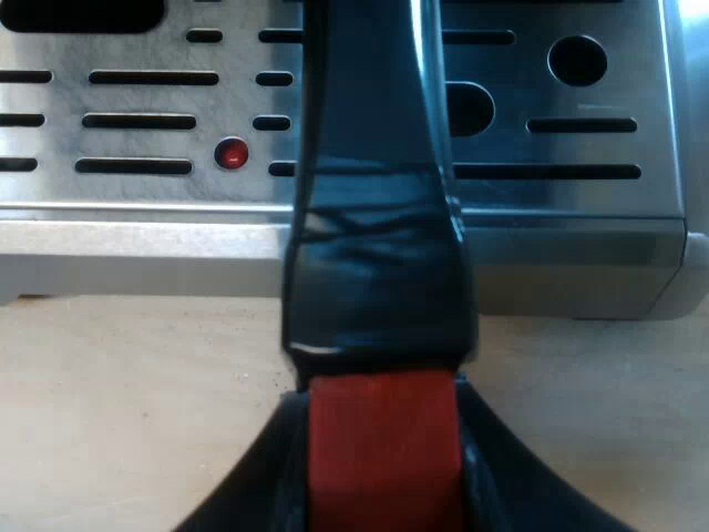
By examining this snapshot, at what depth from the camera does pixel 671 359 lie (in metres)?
0.254

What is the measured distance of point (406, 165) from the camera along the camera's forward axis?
9.6 cm

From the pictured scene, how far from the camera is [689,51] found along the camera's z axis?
0.225 meters

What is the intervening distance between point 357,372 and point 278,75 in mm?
157

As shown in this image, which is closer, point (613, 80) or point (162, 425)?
point (613, 80)

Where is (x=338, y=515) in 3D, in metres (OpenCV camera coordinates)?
(-0.003, 0.030, 0.085)

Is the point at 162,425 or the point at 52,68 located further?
the point at 162,425

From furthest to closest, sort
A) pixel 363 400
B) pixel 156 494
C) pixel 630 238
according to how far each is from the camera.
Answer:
pixel 156 494 → pixel 630 238 → pixel 363 400

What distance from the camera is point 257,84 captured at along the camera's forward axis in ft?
0.728

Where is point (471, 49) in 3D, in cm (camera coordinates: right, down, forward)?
(3.5, -7.5, 22.4)

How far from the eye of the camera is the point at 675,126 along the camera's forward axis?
0.709 ft

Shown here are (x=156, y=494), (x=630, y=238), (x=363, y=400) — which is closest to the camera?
(x=363, y=400)

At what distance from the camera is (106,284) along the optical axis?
0.753 feet

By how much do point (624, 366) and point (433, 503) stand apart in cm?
19.0

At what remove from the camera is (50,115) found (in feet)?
0.720

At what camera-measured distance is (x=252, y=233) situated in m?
0.211

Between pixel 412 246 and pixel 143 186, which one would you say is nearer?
pixel 412 246

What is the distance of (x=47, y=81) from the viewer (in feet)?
0.734

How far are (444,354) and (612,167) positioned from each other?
0.147 metres

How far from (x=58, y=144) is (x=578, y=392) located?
0.651 ft

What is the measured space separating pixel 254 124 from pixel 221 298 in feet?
0.244

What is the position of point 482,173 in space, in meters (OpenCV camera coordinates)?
(0.037, -0.033, 0.212)

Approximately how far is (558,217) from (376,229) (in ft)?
0.423
